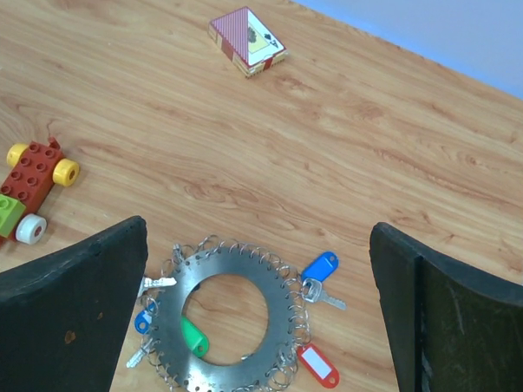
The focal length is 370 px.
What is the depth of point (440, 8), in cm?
50.9
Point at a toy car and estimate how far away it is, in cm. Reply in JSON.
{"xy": [2, 212], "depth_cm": 32.4}
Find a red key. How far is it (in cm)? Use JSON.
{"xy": [313, 359], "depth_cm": 36.3}
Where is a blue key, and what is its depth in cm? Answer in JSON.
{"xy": [323, 265], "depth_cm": 40.4}
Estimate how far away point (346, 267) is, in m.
0.416
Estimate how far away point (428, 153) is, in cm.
50.1
